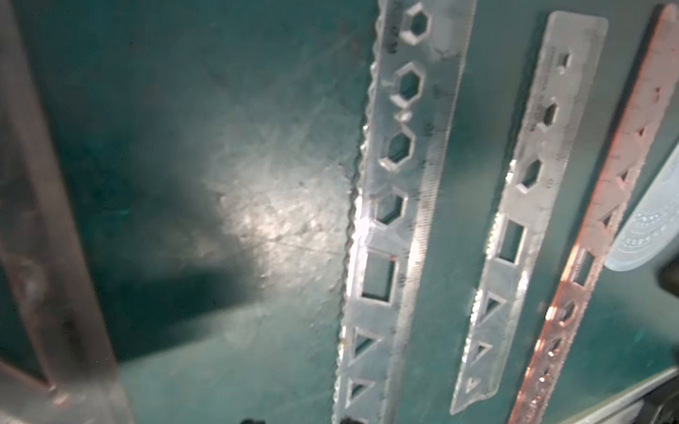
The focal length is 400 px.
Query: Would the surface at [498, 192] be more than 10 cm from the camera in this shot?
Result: Yes.
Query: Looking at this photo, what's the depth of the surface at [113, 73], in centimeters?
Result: 7.8 cm.
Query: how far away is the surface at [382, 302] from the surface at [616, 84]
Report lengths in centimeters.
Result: 12.1 cm.
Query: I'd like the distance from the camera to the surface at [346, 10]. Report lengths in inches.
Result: 3.9 in.
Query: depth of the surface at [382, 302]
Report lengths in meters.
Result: 0.142 m.
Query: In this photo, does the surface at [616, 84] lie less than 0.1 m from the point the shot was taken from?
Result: No.
